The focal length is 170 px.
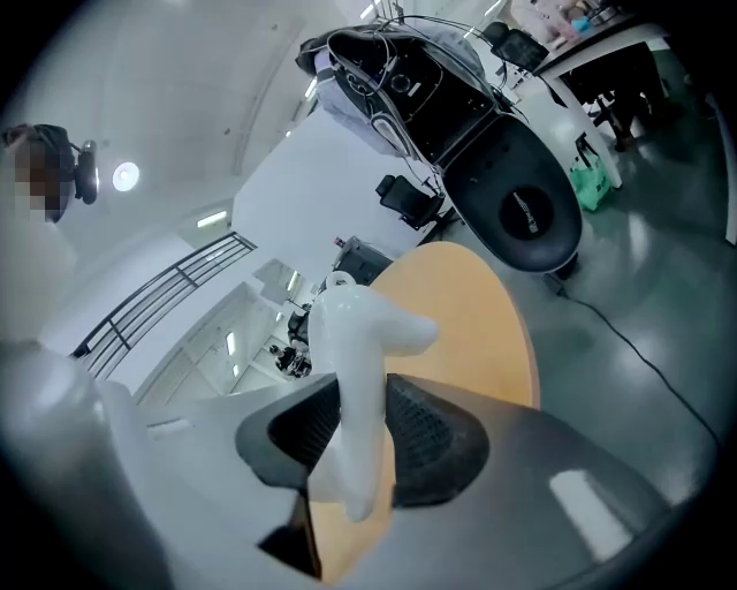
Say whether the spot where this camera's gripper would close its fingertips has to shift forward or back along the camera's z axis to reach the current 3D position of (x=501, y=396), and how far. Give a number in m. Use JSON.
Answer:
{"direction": "back", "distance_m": 0.021}

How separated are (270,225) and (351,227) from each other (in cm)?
153.7

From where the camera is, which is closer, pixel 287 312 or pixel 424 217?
pixel 424 217

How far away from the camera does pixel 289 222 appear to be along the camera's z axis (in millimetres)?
2624

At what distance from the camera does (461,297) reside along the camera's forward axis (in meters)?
0.183

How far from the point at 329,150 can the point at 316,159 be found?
234 millimetres

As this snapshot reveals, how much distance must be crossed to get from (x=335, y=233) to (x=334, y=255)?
36.9 cm

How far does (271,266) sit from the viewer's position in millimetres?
3195

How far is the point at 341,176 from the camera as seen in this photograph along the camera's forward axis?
6.793 ft

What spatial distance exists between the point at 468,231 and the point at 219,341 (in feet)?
15.466

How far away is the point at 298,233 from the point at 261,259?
0.934m

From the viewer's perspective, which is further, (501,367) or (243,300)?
(243,300)

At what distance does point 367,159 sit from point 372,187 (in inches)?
14.17

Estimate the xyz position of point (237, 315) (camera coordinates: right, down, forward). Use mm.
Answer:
(-2759, 497, 3168)

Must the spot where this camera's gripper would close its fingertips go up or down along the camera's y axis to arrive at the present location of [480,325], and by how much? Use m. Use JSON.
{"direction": "up", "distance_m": 0.023}

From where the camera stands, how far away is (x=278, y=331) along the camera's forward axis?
710.2 centimetres

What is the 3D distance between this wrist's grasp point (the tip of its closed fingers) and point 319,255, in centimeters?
292.9

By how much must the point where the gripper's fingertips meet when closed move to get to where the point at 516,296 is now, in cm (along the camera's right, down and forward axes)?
(79.9, -2.6, 65.8)

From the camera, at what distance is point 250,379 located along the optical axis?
5537mm

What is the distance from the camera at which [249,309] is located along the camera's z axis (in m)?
3.561

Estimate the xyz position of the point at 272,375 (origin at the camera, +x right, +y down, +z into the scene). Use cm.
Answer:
(-389.0, 339.0, 615.7)

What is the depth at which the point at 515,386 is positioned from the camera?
82 mm

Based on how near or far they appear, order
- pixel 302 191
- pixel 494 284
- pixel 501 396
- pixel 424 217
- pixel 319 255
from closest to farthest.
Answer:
pixel 501 396
pixel 494 284
pixel 424 217
pixel 302 191
pixel 319 255

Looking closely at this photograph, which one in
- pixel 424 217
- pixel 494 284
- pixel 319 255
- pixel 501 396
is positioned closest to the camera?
pixel 501 396

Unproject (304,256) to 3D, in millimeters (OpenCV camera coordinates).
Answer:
(-1120, -623, 2932)

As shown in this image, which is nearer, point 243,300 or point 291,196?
point 291,196

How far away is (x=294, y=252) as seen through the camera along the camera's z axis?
9.647 ft
